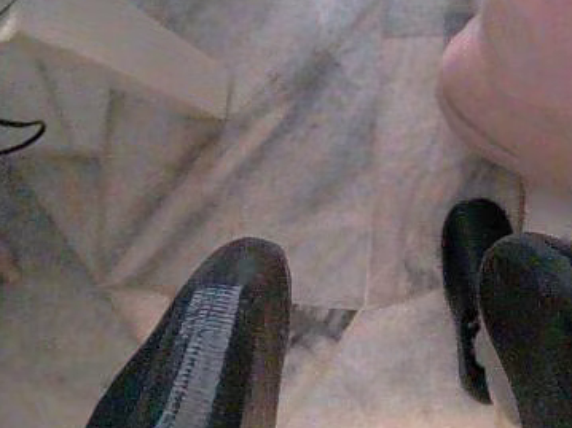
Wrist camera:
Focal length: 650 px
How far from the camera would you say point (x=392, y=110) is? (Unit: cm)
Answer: Roughly 65.1 cm
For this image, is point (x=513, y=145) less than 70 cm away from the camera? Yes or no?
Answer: Yes
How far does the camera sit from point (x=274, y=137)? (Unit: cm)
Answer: Roughly 68.1 cm
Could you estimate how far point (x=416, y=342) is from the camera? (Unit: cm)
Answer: Roughly 63.8 cm
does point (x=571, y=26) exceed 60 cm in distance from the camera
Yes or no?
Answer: No
